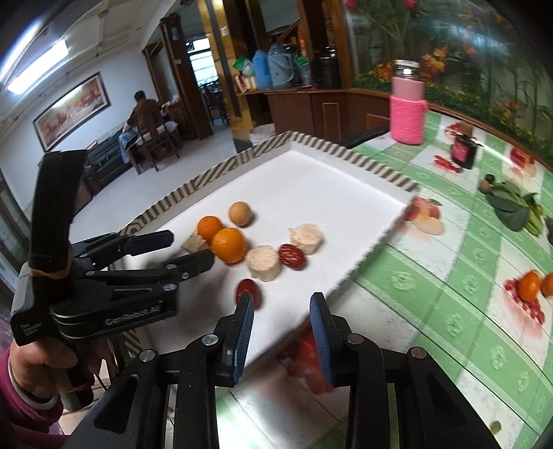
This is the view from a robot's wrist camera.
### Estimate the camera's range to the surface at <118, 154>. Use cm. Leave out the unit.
301.5

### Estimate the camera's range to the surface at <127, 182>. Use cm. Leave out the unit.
266.3

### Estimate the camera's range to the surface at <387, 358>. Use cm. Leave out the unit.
6.7

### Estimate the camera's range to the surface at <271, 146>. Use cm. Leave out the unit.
30.8

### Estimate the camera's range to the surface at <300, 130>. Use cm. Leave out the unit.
136.4

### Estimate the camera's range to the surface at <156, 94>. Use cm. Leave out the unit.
313.8

